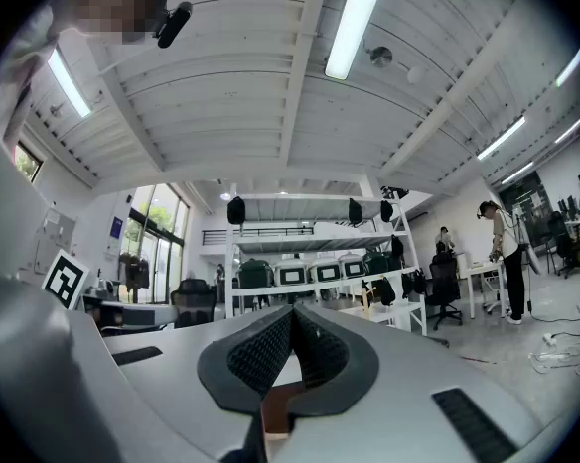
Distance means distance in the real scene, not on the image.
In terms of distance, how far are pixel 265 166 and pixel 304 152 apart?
0.631 metres

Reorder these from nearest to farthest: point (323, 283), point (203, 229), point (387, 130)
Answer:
point (323, 283)
point (387, 130)
point (203, 229)

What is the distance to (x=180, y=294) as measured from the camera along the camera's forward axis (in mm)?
1388

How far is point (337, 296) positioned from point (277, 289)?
415.9 cm

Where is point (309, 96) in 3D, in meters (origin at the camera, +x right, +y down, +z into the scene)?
(0.206, -1.500, 1.327)

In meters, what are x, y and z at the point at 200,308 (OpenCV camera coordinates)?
(-0.992, 0.849, 1.406)

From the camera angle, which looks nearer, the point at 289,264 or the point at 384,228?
the point at 289,264

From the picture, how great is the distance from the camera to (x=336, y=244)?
5.553ft

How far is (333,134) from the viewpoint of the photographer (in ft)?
6.062

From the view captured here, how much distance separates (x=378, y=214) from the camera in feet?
6.679

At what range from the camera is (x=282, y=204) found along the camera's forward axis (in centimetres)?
157.8

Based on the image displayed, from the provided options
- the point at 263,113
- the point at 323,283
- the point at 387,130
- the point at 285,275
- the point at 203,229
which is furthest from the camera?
the point at 203,229

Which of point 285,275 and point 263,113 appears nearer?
point 285,275

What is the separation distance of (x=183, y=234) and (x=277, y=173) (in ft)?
19.184

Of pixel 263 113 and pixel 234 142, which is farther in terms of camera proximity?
pixel 234 142

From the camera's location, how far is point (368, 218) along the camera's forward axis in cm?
212.8

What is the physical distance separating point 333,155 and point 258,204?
1.566 m

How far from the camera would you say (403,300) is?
57.91 inches

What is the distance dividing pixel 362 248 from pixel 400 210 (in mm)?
728

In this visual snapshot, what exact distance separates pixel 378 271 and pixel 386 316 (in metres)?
0.478

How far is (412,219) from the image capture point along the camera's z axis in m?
4.291

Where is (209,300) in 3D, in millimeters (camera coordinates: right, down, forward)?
(-910, 777, 1482)

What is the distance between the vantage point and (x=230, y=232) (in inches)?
48.44
